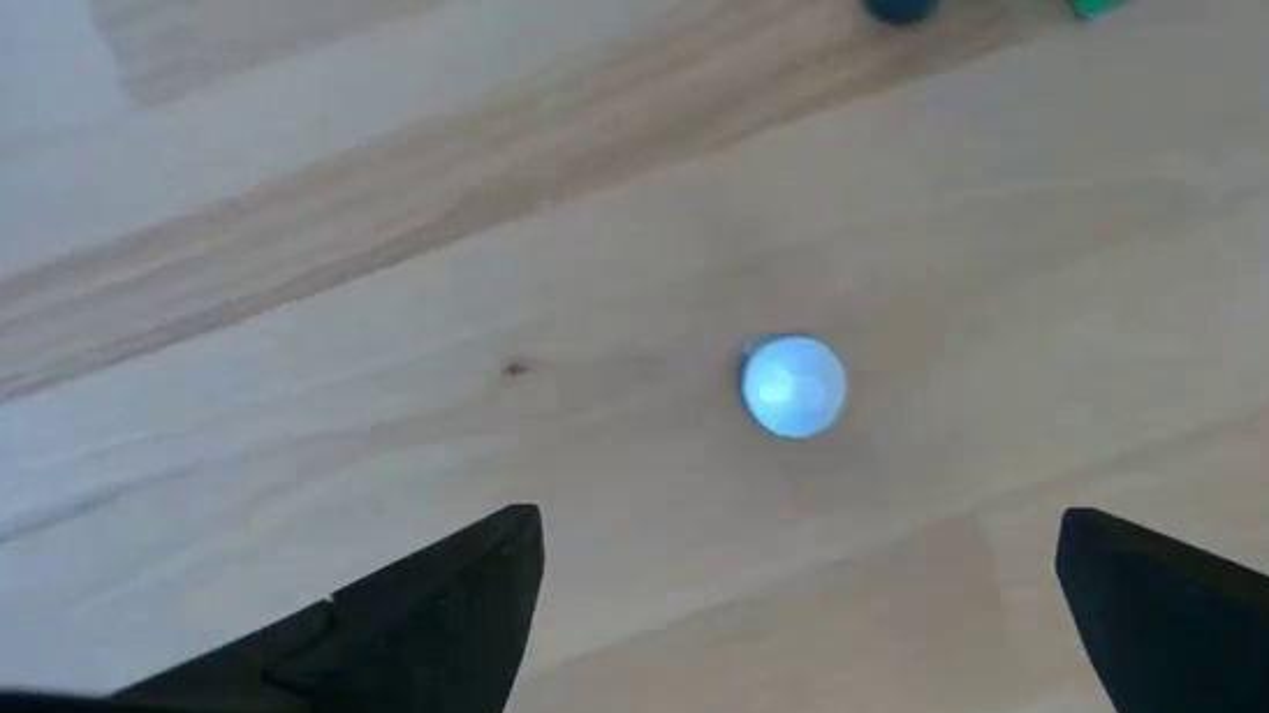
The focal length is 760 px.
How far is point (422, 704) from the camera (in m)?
0.074
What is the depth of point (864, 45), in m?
0.160
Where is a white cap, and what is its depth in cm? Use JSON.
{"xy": [795, 387], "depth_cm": 12.4}
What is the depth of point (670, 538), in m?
0.166
